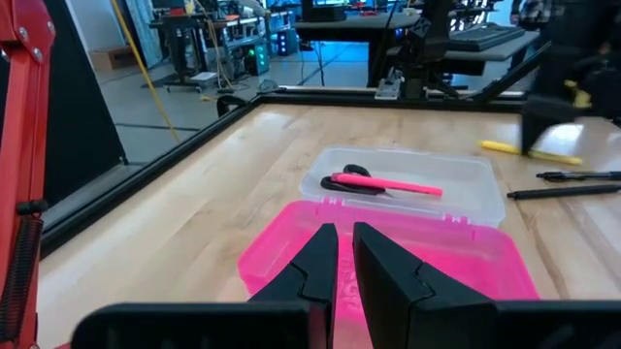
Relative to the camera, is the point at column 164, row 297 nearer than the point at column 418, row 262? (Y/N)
N

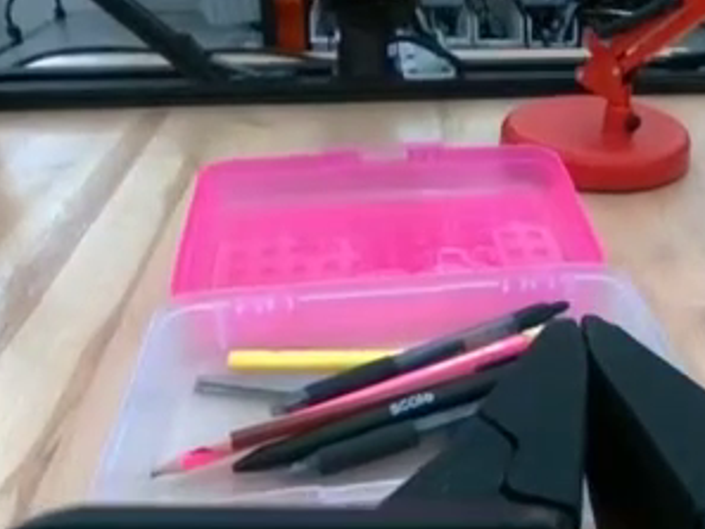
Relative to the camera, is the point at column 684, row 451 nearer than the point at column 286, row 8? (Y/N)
Y

